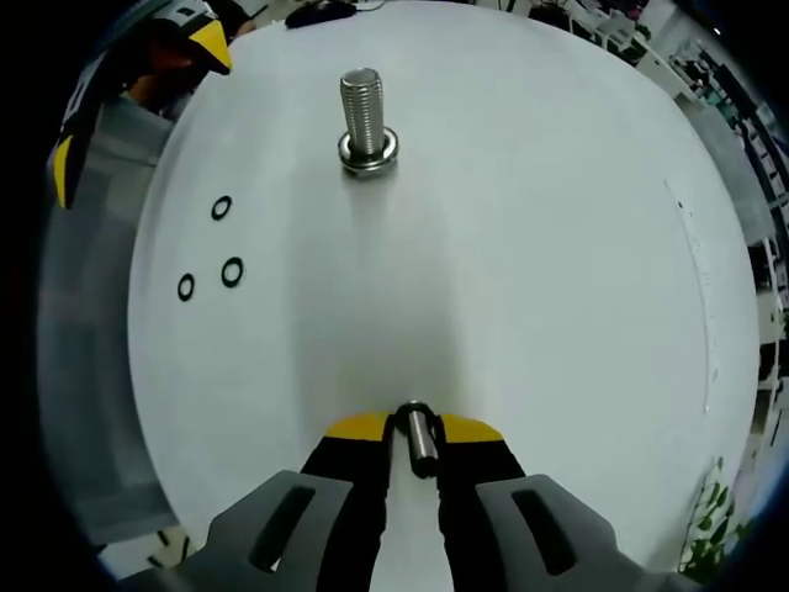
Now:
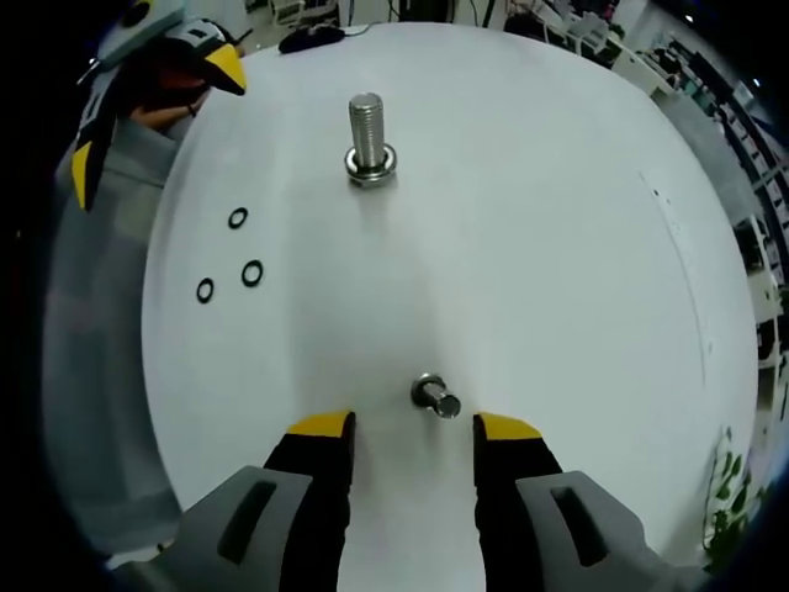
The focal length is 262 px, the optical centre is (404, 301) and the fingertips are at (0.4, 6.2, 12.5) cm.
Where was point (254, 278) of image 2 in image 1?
[234, 277]
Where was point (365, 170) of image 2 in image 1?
[361, 158]
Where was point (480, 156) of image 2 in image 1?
[496, 145]
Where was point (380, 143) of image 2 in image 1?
[378, 127]
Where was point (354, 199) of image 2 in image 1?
[348, 190]
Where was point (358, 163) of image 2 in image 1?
[352, 149]
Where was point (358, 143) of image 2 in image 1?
[352, 127]
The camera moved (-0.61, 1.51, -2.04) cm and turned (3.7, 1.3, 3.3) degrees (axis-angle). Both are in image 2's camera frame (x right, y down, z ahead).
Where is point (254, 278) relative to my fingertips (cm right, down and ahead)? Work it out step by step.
Match in image 1: (234, 277)
Lens distortion: too large to triangulate
Depth by eye ≈ 15.3 cm
Right of the camera ≈ -9.9 cm
Down from the camera ≈ -1.5 cm
From the fingertips = (right, down, depth) - fingertips = (-9.9, -1.5, 15.3) - (0.4, 6.2, 12.5) = (-10.3, -7.7, 2.8) cm
Between the fingers? no
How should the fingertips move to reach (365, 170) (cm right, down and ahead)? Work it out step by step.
Match in image 1: (361, 158)
Lens distortion: too large to triangulate
Depth by eye ≈ 15.7 cm
Right of the camera ≈ -2.6 cm
Down from the camera ≈ -8.7 cm
From the fingertips = (right, down, depth) - fingertips = (-2.6, -8.7, 15.7) - (0.4, 6.2, 12.5) = (-3.0, -14.9, 3.2) cm
Between the fingers? no
